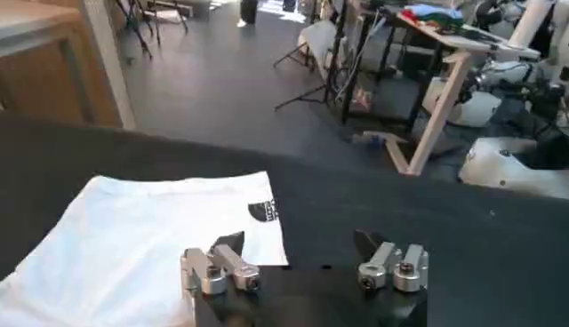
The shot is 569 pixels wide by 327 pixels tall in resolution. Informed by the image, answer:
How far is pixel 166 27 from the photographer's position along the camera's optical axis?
3.89 m

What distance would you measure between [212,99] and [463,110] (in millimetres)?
1967

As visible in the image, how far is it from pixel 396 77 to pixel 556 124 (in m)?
2.08

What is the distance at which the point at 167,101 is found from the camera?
2.22 metres

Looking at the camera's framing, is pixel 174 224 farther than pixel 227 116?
No

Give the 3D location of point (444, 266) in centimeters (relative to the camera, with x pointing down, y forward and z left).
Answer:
(8.8, 26.5, -14.3)

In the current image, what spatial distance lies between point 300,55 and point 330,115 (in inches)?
59.61

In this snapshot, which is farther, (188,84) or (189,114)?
(188,84)

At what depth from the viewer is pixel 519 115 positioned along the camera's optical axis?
245.3cm

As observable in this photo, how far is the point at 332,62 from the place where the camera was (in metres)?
1.95

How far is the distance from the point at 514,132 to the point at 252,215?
9.334ft

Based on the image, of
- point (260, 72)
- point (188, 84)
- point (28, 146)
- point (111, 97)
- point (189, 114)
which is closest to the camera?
point (28, 146)

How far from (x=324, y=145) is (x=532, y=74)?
3.745 feet

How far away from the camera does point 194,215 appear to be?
0.28 m

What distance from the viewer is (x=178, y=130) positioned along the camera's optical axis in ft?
6.29

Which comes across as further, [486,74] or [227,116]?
[227,116]

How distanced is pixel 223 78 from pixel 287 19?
3.15 m

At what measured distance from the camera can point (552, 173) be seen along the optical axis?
56.09 inches

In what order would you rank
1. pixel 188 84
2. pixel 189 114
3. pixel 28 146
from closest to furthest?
1. pixel 28 146
2. pixel 189 114
3. pixel 188 84

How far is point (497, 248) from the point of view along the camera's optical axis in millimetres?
290

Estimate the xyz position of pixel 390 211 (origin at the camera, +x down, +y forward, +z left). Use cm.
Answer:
(4.5, 31.4, -11.0)

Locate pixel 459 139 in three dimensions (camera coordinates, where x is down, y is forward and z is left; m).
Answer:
(-0.225, 2.194, -1.288)

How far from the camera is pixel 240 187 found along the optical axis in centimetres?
31.2
